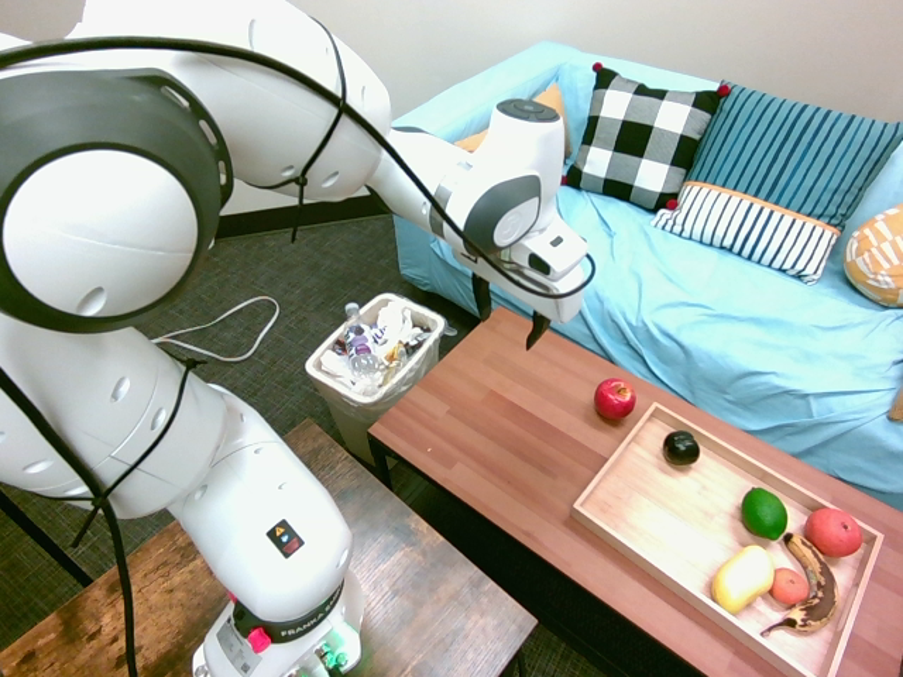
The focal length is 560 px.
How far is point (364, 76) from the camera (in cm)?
35.7
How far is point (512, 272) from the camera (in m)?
0.738
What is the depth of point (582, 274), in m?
0.696
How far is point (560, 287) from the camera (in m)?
0.678
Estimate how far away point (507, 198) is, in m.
0.557
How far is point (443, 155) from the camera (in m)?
0.585
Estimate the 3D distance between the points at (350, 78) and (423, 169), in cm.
22.6
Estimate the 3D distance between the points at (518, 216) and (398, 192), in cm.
13.4
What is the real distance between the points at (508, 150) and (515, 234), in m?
0.087
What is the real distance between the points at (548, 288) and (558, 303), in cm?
2.3
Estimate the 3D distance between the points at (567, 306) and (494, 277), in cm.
11.9
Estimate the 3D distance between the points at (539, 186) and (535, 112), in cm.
7.6
